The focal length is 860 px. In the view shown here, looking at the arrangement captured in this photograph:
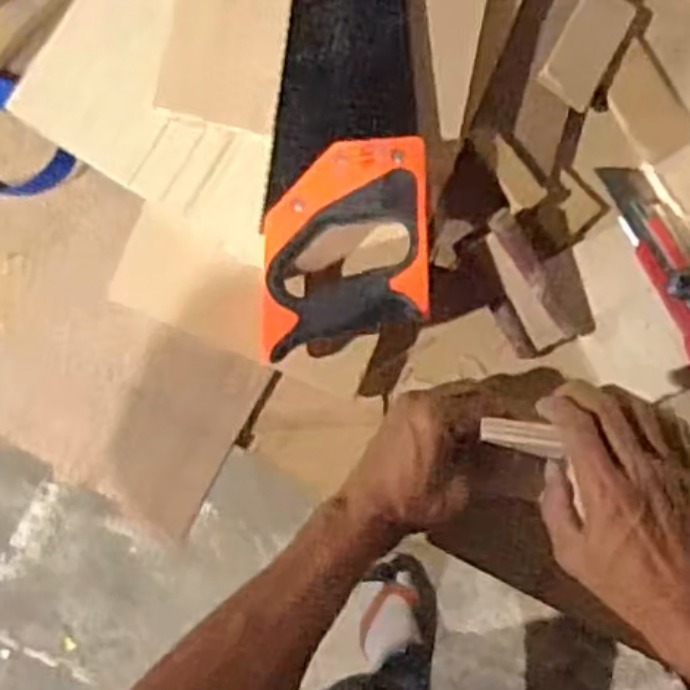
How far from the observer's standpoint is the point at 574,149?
669 millimetres

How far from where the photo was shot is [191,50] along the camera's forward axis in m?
0.641

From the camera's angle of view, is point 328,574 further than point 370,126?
No

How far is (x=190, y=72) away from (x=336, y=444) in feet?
0.919

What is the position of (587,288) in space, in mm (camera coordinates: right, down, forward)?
(179, -40, 638)

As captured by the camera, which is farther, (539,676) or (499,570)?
(539,676)

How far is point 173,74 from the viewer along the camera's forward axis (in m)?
0.643

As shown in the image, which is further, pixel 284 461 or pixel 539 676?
pixel 539 676

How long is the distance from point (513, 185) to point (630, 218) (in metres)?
0.091

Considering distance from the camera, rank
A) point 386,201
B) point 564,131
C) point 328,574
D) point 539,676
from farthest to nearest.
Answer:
point 539,676 > point 564,131 > point 386,201 > point 328,574

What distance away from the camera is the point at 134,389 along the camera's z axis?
0.645 m

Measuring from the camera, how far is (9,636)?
54.90 inches

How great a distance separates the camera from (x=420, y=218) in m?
0.579

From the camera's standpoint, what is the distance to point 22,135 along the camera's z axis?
0.702 meters

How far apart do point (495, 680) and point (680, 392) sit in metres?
0.847

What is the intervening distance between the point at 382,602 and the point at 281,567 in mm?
871

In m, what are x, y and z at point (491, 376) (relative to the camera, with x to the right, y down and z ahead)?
(0.108, 0.025, 0.635)

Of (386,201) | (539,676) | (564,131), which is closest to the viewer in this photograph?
(386,201)

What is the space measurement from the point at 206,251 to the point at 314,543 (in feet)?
0.800

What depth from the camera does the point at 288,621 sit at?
460mm

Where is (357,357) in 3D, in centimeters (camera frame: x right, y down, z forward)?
(1.0, 1.1, 62.1)

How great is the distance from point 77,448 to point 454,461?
0.277m

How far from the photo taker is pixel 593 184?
25.83 inches
